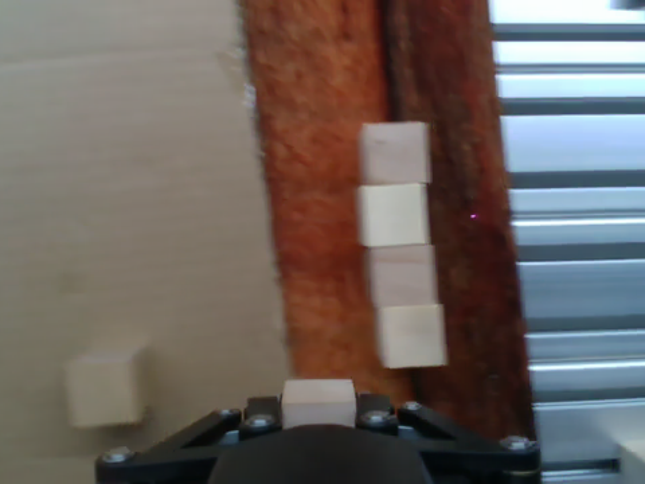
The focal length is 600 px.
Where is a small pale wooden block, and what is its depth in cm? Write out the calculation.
Pixel: (395, 145)
Opposite edges: (362, 154), (428, 151)
Apparent size = sqrt((428 - 362)^2 + (154 - 151)^2) = 66 px
Real size: about 3.2 cm
Distance from the camera = focal length * real size / apparent size = 600 * 3.2 / 66 = 29.1 cm
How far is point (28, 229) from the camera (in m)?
0.305
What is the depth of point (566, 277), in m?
0.335
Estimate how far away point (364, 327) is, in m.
0.326
